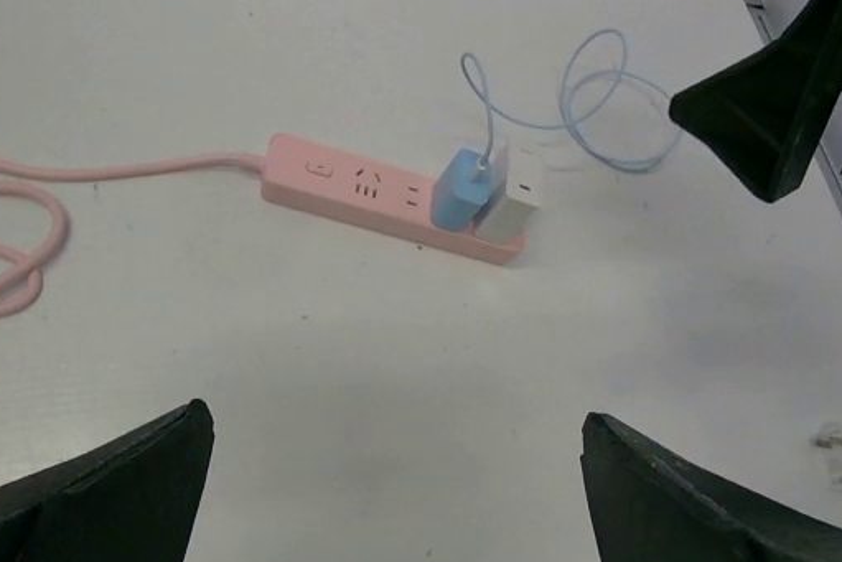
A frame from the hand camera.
**Going sideways from the left border of the picture to the plug at 516,165, would the path cross the pink power strip at 308,177's horizontal position?**
Yes

**Suppose the pink power strip at 308,177 is pushed on its right side, camera view. Does it slide toward the plug at 516,165?**
No

